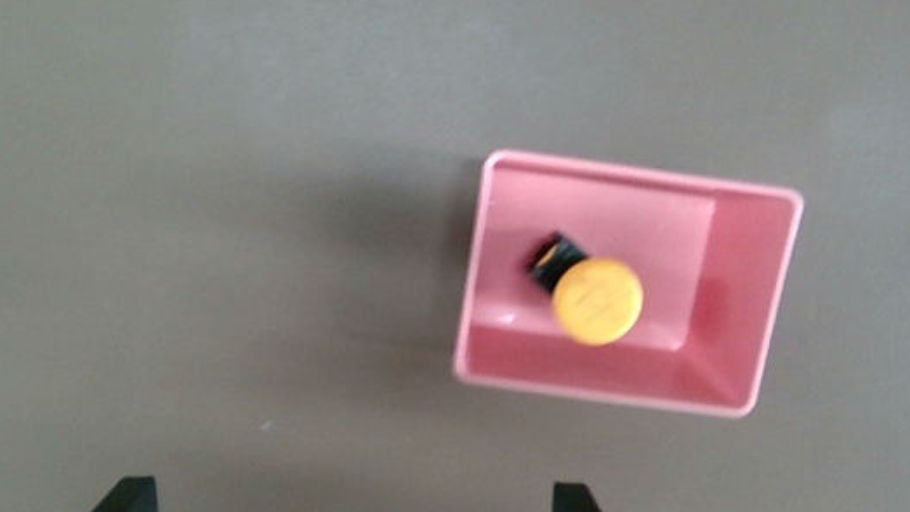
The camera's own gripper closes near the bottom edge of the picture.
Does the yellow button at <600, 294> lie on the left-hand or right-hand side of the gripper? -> The yellow button at <600, 294>? right.
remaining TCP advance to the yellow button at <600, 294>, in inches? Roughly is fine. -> 5 inches ahead.
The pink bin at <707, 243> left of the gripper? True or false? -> false
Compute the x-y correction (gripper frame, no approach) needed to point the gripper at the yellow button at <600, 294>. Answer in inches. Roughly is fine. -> You'd move 4 inches to the right and 1 inch up.
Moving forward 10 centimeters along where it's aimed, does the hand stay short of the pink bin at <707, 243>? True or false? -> true
